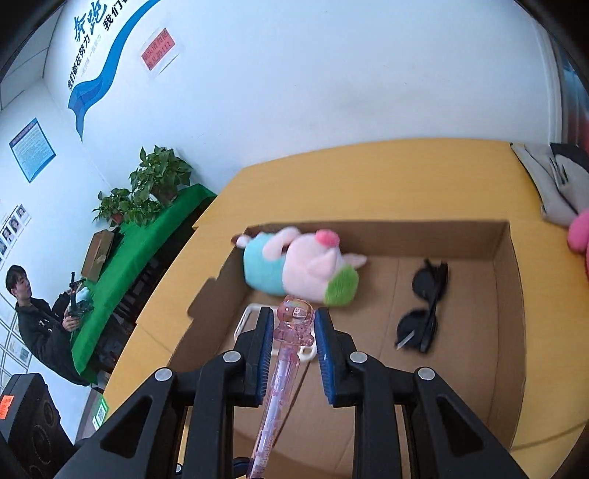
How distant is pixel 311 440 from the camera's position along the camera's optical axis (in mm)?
216

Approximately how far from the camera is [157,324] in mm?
496

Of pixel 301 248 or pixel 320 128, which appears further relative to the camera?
pixel 320 128

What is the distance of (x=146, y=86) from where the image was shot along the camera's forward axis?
714 mm

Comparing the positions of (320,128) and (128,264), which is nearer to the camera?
(320,128)

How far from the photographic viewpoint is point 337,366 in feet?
0.237

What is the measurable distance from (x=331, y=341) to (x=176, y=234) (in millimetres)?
1279

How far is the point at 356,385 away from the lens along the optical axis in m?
0.066

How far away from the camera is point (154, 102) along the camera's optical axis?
2.612ft

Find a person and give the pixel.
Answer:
(40, 316)

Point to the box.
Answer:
[509, 306]

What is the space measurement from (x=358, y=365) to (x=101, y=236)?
1610 mm

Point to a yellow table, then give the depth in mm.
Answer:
(368, 177), 549 mm

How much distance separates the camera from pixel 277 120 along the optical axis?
74.2 centimetres

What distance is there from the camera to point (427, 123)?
539 millimetres

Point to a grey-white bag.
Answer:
(552, 184)

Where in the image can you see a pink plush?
[579, 240]

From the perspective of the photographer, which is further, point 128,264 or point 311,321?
point 128,264

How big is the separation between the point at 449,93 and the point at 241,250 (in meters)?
0.736

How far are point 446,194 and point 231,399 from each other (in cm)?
51.8

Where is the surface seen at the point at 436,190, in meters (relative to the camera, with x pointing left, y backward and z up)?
(-0.321, -0.416, 0.140)

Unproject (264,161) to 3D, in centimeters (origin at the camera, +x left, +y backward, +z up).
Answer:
(12.2, -92.2, 40.1)
